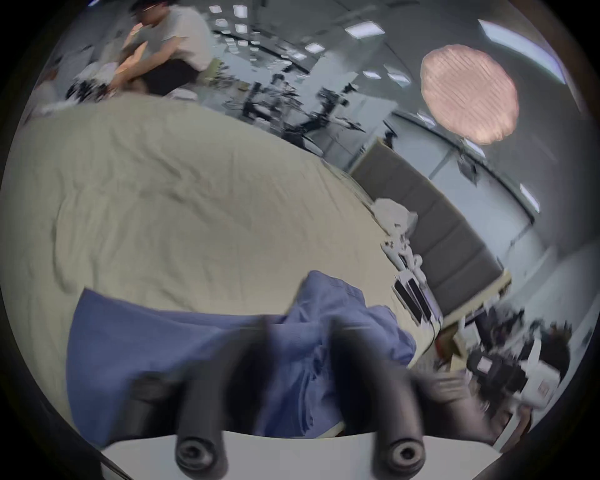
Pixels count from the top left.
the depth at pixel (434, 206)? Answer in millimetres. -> 738 millimetres
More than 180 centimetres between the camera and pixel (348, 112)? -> Yes
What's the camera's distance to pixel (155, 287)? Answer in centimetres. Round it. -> 14 centimetres
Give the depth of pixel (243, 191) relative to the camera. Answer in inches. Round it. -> 14 inches
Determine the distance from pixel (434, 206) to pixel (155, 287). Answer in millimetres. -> 1062 millimetres
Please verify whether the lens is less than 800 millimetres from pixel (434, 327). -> Yes
